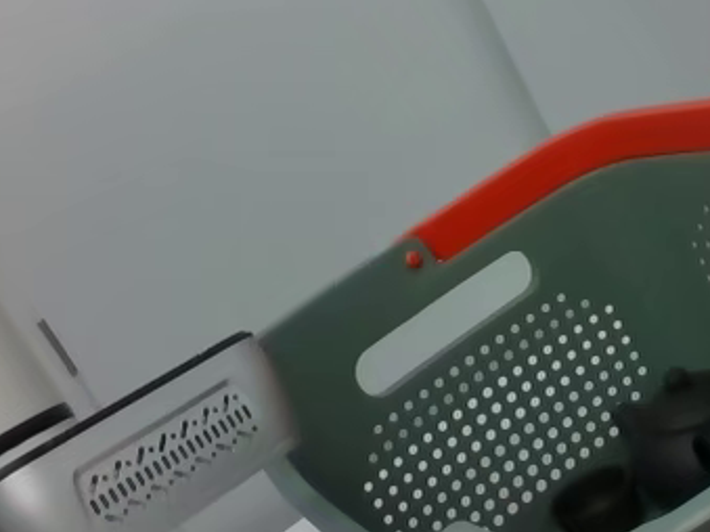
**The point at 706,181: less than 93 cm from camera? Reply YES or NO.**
YES.

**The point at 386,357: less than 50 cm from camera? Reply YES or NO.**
NO.

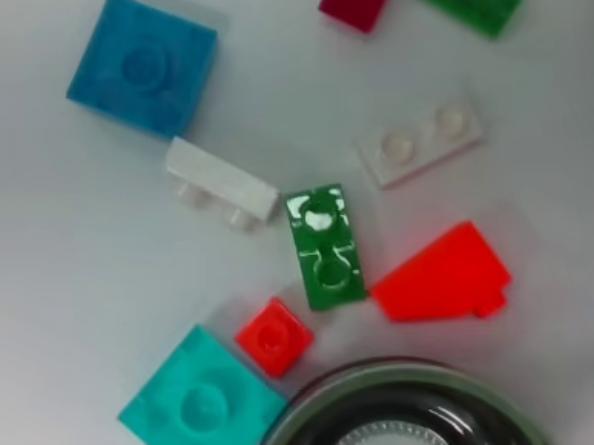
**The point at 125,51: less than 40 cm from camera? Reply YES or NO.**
YES.

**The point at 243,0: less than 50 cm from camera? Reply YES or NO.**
YES.

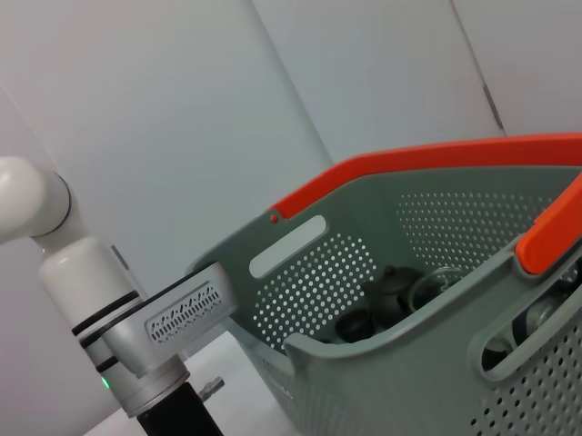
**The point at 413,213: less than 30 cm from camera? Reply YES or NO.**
NO.

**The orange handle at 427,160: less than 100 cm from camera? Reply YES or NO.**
YES.

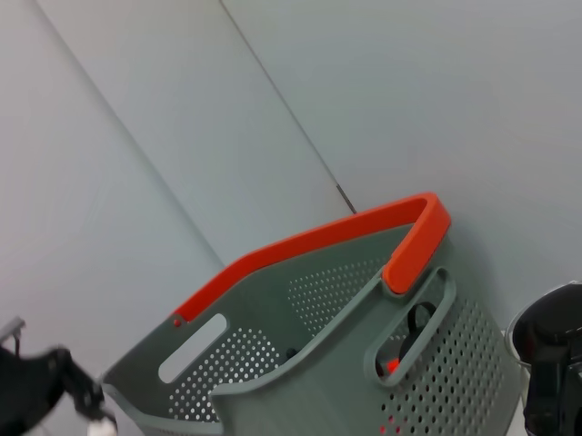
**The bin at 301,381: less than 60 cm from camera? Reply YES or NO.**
YES.

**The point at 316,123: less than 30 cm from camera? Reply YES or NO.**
NO.

